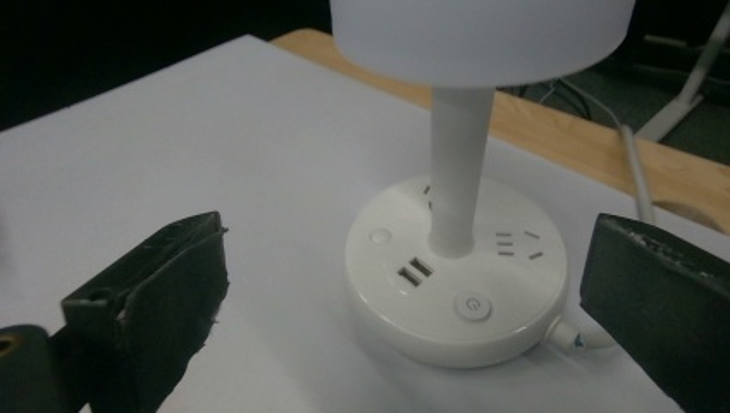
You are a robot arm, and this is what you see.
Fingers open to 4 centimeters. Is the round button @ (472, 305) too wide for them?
No
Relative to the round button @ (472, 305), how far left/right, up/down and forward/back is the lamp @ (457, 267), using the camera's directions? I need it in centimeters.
0.3 left; 1.5 up; 1.7 forward
